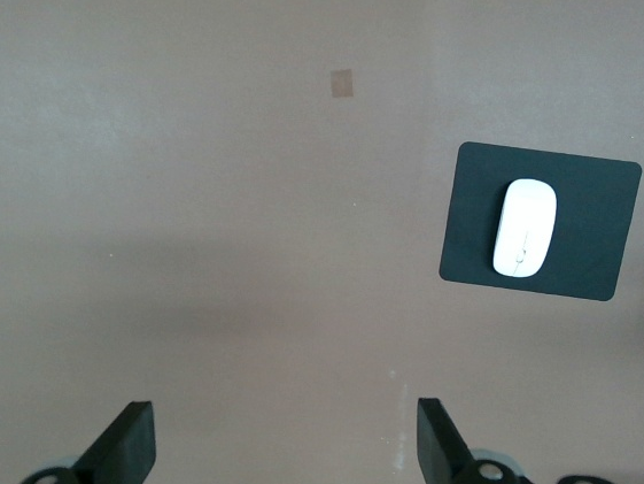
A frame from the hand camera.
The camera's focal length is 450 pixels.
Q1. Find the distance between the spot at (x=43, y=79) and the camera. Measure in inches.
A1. around 20.4in

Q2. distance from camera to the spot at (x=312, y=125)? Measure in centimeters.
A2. around 51.1cm

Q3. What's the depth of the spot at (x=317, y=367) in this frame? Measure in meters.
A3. around 0.555m

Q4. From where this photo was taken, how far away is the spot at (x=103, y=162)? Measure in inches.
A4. around 20.8in

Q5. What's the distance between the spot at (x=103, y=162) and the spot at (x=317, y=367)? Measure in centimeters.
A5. around 36.0cm

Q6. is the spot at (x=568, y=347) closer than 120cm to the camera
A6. yep

